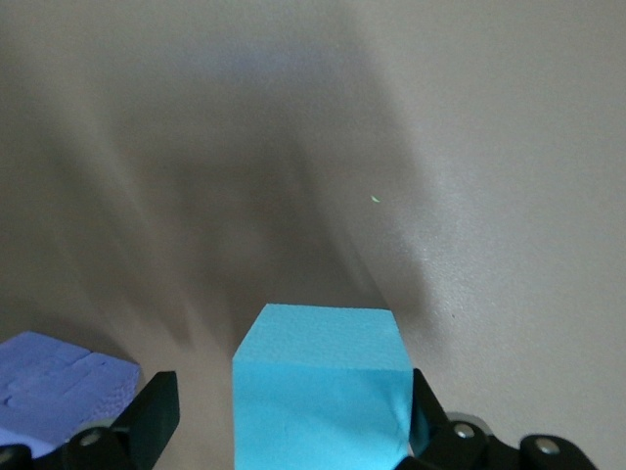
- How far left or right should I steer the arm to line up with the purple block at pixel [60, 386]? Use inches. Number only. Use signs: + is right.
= -4
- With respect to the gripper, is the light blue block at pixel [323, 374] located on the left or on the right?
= right
